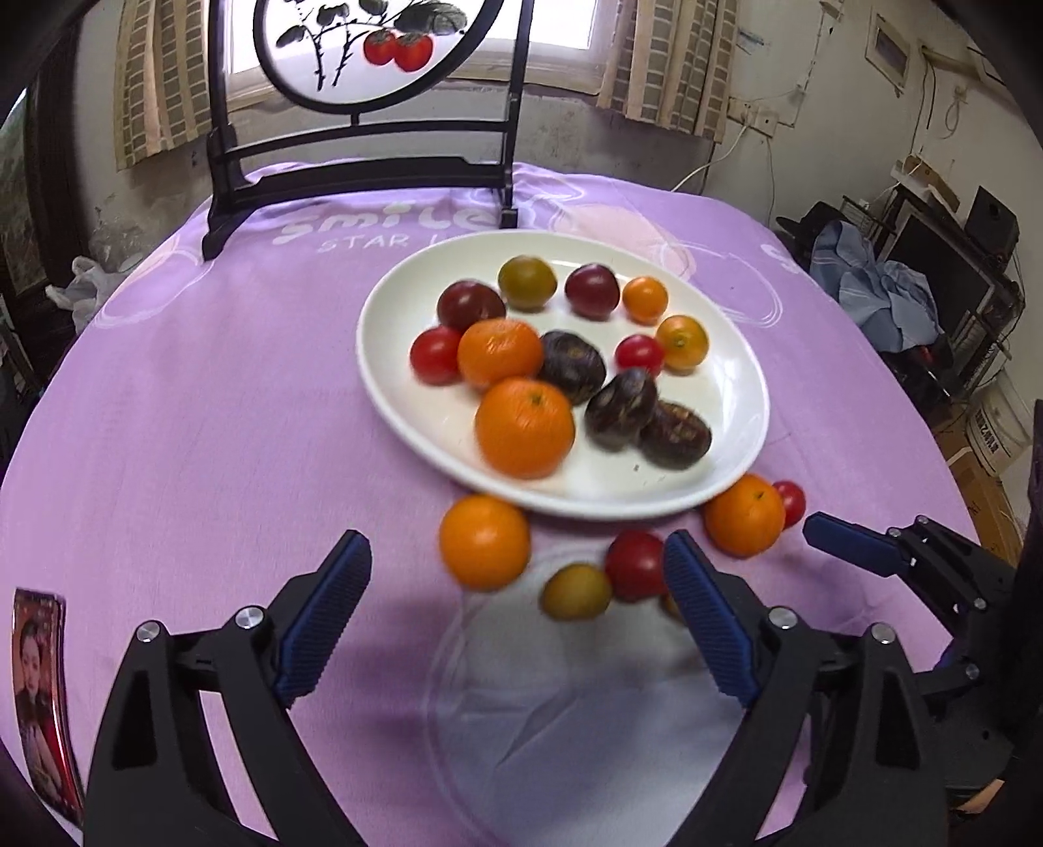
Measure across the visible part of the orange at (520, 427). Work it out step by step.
True span ~ 4.5 cm
Endpoints: (475, 416), (573, 440)
Span in the image = sqrt((573 - 475)**2 + (440 - 416)**2) = 101 px
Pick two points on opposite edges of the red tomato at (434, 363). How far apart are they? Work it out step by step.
True span ~ 3.1 cm
Endpoints: (434, 384), (435, 328)
Span in the image = sqrt((435 - 434)**2 + (384 - 328)**2) = 56 px
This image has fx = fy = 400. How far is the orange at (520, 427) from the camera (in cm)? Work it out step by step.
Distance = focal length * true span / span in the image = 400 * 4.5 / 101 = 17.8 cm
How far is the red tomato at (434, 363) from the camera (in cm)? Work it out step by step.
Distance = focal length * true span / span in the image = 400 * 3.1 / 56 = 22.1 cm
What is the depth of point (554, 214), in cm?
40.9
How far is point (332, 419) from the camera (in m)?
0.207
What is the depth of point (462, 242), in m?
0.283
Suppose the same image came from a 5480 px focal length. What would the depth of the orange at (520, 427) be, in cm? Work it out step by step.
Distance = focal length * true span / span in the image = 5480 * 4.5 / 101 = 244.2 cm
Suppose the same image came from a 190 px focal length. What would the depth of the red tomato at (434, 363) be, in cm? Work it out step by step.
Distance = focal length * true span / span in the image = 190 * 3.1 / 56 = 10.5 cm
